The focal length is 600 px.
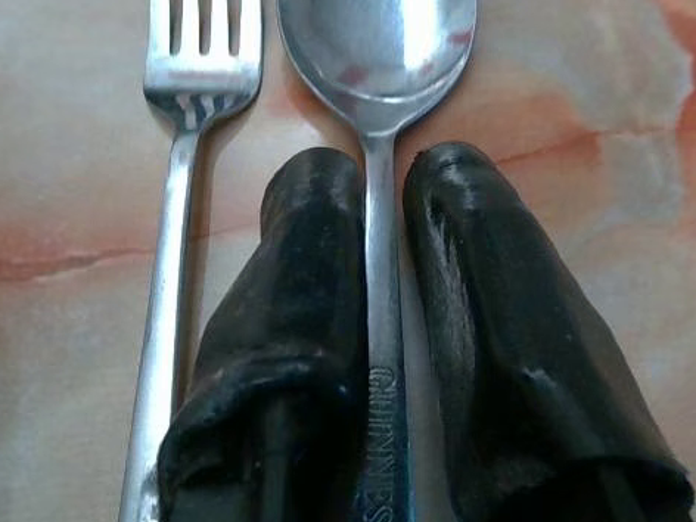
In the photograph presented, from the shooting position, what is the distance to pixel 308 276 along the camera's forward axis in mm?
69

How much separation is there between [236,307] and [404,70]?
0.228ft

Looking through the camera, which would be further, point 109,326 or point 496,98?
point 496,98

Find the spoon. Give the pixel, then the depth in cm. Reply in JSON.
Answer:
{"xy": [378, 114], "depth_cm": 11.2}

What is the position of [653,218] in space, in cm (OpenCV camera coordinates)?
(5.5, -0.8, 10.5)

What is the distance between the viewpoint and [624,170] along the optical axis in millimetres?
109

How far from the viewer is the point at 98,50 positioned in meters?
0.112

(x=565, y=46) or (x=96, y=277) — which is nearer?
(x=96, y=277)

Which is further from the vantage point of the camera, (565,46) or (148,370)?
(565,46)

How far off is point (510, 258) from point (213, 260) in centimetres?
5.0

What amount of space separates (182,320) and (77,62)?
0.060m

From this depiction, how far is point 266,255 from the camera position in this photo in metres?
0.071

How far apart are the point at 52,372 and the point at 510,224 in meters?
0.070

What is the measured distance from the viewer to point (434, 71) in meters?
0.125

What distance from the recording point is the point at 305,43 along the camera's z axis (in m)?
0.111

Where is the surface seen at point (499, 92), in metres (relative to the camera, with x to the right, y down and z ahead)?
(0.031, -0.034, 0.119)

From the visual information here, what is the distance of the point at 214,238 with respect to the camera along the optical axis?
0.324ft

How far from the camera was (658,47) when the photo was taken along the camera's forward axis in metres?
0.127
